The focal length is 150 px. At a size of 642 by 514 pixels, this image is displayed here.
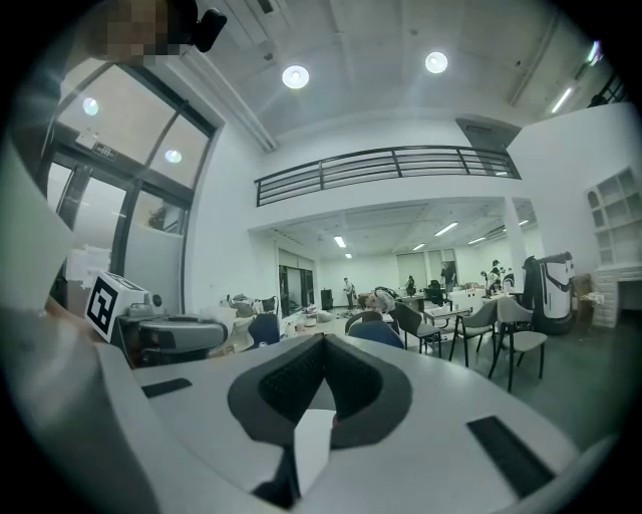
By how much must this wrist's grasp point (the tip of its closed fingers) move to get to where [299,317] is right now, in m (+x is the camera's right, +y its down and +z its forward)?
(-1.001, 2.586, 6.009)

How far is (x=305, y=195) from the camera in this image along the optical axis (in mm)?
3434

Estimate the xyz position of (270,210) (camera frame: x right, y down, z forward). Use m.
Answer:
(-1.341, -1.154, 3.638)

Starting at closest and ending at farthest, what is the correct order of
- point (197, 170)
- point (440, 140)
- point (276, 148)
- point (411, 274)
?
point (197, 170)
point (440, 140)
point (276, 148)
point (411, 274)

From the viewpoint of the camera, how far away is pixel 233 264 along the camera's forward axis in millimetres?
3250

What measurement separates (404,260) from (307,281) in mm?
5610

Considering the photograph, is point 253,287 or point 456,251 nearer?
point 253,287

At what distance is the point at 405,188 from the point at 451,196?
1.089 metres

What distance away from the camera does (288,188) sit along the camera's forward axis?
3857 millimetres

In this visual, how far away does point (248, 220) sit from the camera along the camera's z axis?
12.438ft

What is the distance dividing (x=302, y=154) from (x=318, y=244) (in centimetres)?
363.8

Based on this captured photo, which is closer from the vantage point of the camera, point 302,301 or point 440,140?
point 440,140

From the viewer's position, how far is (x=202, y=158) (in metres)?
2.804

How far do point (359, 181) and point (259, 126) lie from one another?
3607mm

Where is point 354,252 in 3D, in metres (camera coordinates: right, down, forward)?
(1.653, -0.169, 7.828)

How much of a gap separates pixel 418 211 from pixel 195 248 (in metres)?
5.532

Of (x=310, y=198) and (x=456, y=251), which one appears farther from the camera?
(x=456, y=251)

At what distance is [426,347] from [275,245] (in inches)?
196.47

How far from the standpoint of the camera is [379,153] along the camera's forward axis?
3.384 m

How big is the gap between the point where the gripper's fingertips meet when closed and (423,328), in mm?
2668

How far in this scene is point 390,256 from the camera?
805.9 cm

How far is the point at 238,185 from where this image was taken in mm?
3530

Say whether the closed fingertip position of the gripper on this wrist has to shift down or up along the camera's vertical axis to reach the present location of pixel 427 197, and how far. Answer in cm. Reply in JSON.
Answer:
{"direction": "up", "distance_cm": 130.8}

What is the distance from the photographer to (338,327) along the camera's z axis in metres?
5.421

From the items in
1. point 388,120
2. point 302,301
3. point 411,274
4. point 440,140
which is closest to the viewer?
point 440,140

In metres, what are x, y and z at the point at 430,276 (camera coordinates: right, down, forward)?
(6.186, 1.201, 7.579)

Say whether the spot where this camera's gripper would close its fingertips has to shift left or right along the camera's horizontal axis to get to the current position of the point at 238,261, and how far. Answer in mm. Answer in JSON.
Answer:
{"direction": "left", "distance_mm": 2077}
